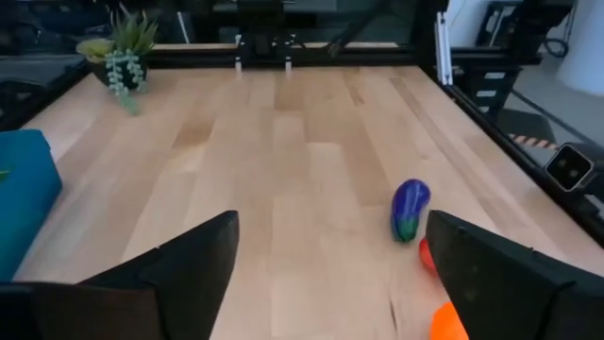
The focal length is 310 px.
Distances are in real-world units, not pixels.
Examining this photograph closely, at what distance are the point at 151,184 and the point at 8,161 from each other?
15.0 centimetres

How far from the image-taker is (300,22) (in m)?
0.90

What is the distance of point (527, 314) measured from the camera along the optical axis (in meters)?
0.06

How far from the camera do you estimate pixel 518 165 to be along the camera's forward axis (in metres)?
0.41

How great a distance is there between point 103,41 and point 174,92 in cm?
14.5

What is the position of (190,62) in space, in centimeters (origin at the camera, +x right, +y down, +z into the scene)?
(-25.0, -24.0, 66.2)

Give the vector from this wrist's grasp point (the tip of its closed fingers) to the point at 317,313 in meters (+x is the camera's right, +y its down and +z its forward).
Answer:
(0.000, 0.094, 0.136)

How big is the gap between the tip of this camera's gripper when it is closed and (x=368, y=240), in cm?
20.7

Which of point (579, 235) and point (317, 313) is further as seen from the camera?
point (579, 235)

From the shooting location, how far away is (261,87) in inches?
23.17

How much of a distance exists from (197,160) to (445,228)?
36.2 cm

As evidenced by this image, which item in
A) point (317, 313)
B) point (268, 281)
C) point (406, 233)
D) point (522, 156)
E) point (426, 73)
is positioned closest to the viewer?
point (317, 313)

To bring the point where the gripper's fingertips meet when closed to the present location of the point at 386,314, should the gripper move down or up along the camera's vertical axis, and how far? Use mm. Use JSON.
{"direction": "down", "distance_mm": 95}

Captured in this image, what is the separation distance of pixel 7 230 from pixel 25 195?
0.04 meters

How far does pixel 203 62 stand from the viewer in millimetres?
663

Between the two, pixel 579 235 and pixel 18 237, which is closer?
pixel 18 237

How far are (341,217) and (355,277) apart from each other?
72 mm

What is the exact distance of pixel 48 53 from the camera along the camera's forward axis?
2.89 m

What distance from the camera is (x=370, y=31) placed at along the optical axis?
76.1 centimetres

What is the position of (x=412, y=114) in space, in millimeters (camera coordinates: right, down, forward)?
(182, -98, 514)

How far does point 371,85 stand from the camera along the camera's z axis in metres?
0.61

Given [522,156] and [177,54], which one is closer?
[522,156]

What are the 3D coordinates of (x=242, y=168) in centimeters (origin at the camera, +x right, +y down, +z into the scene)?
(-8.0, -0.6, 39.1)

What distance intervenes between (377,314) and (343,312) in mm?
27

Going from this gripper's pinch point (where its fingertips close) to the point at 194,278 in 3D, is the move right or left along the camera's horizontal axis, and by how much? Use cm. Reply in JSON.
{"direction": "left", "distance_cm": 3.7}

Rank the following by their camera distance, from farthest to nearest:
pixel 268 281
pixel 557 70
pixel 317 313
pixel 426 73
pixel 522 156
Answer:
pixel 557 70
pixel 426 73
pixel 522 156
pixel 268 281
pixel 317 313

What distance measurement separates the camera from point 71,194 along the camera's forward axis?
0.35m
